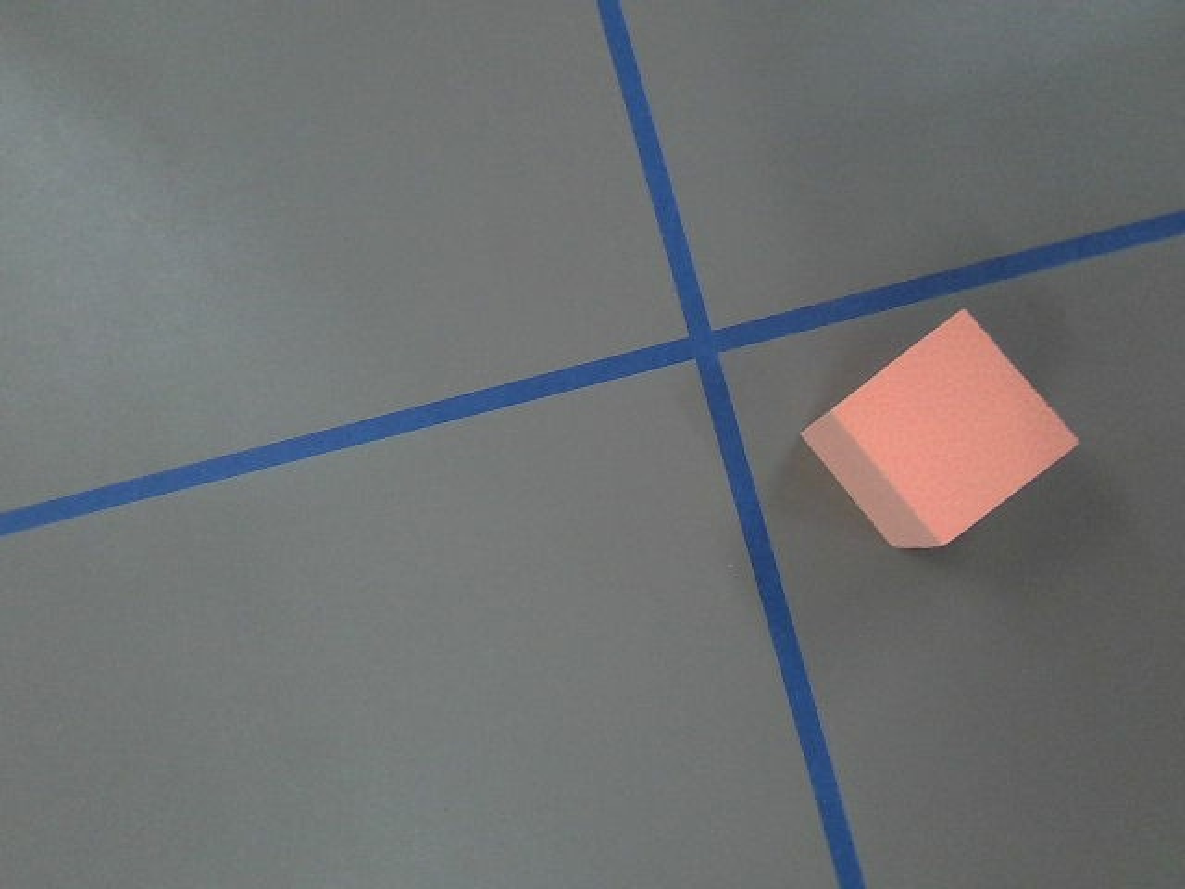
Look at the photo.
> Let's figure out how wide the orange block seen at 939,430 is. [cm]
About 8 cm.
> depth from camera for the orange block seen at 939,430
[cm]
About 31 cm.
